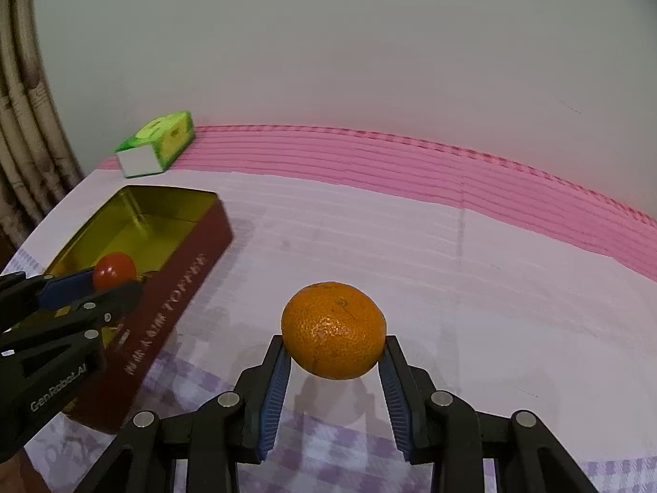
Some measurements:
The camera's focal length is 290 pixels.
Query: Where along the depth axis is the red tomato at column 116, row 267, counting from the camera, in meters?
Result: 0.138
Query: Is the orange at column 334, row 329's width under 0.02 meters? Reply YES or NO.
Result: NO
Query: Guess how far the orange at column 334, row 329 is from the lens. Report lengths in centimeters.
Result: 10.2
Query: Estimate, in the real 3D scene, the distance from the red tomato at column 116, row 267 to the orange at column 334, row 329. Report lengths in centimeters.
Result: 13.6
